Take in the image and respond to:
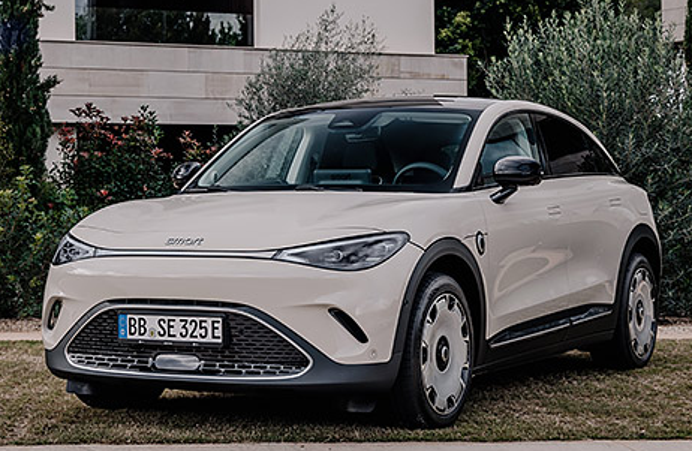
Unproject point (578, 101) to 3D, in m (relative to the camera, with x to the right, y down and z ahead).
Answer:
(2.28, -1.22, 12.96)

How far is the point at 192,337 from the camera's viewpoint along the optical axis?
6.20m

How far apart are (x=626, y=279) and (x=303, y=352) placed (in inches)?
133

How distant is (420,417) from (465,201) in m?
1.19

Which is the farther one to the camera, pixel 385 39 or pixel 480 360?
pixel 385 39

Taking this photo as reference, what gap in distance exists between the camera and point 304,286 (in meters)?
6.02

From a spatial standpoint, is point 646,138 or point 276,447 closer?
point 276,447

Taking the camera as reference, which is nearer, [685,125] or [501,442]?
[501,442]

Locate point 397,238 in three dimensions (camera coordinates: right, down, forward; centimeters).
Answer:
(25, 6, 630)

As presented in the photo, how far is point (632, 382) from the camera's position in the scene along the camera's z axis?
8256 mm

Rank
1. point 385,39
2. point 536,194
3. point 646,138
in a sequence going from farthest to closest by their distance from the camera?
1. point 385,39
2. point 646,138
3. point 536,194

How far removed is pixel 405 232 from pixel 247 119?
34.8 feet

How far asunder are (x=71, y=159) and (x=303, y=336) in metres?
9.96

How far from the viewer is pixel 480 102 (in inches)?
308

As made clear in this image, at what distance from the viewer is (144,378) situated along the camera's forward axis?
6.31m

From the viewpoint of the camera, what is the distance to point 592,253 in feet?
27.1

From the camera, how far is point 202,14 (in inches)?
961

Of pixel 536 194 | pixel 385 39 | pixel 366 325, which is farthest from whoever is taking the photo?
pixel 385 39

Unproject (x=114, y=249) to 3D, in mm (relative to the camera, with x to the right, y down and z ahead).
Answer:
(-1123, 116, 6455)

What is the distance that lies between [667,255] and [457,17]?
110ft

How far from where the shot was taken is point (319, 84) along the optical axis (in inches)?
658

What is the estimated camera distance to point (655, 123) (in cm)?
1286

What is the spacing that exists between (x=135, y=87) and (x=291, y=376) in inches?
704
